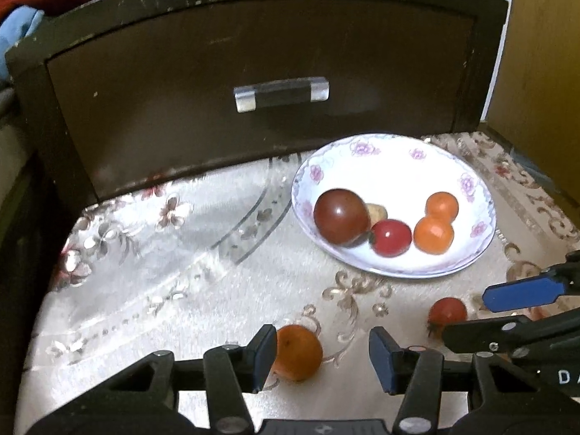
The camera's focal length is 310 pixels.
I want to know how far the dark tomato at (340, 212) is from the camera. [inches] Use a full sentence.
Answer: Relative to the camera, the dark tomato at (340, 212) sits at a depth of 8.6 in.
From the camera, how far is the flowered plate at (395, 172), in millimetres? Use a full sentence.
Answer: From the viewpoint of this photo, the flowered plate at (395, 172) is 306 mm away.
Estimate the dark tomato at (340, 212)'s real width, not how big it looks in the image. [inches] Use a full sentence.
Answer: The physical width of the dark tomato at (340, 212) comes out to 1.6 in.
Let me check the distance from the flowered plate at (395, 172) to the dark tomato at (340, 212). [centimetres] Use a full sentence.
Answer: The vector from the flowered plate at (395, 172) to the dark tomato at (340, 212) has a length of 12.1 cm.
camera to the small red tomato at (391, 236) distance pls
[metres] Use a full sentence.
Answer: The z-distance from the camera to the small red tomato at (391, 236) is 0.231 m.
